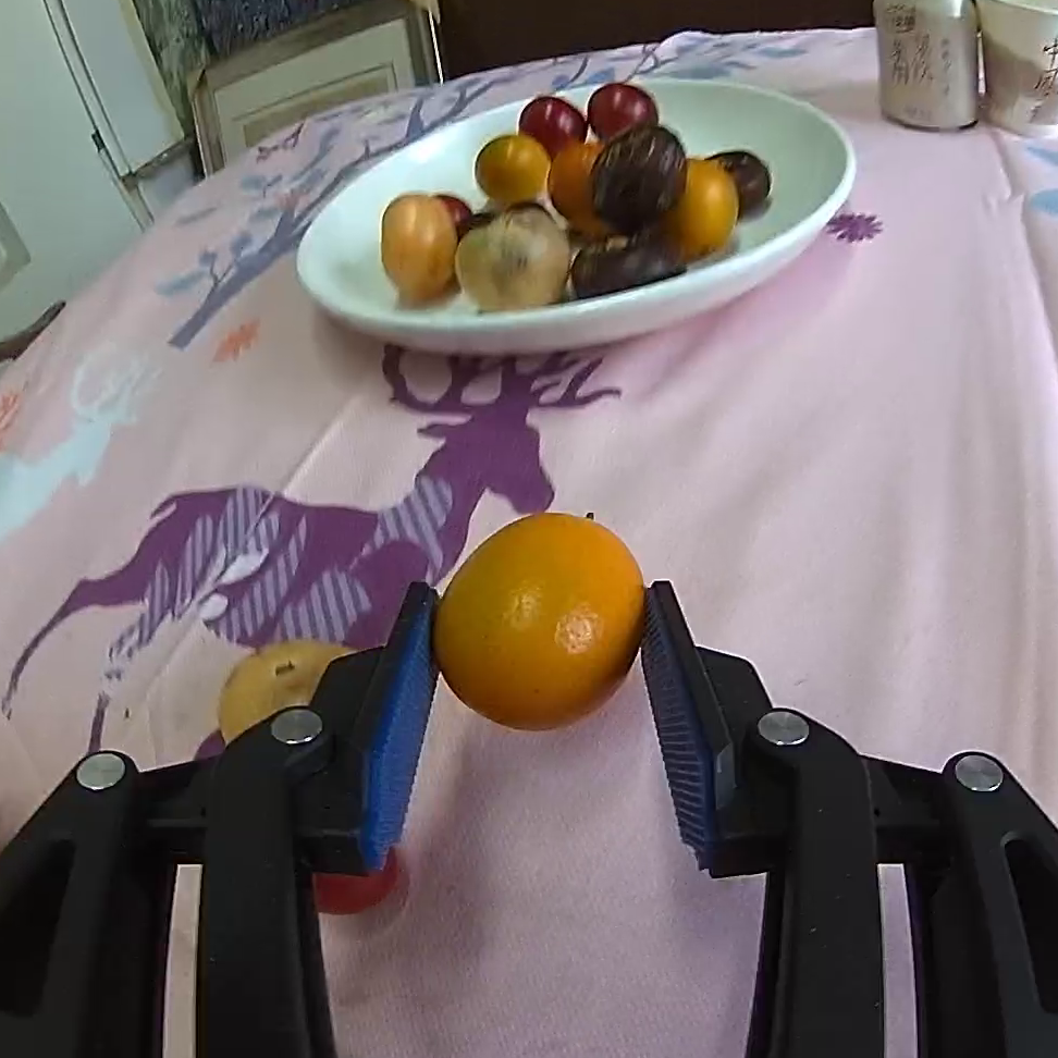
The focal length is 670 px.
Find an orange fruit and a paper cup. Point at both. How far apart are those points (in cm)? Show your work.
Orange fruit: at (536, 635), depth ≈ 10.6 cm
Paper cup: at (1031, 31), depth ≈ 24.2 cm
Difference across the image ≈ 36.7 cm
Depth difference = 24.2 - 10.6 = 13.6 cm
Distance = sqrt(difference across the image^2 + depth difference^2) = sqrt(36.7^2 + 13.6^2) = 39.1 cm
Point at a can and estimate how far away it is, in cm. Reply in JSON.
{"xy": [929, 40], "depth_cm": 28.2}
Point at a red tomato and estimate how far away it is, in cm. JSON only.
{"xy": [553, 124], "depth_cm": 34.6}
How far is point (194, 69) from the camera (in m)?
1.31
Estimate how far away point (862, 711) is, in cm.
12.7
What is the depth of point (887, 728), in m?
0.12
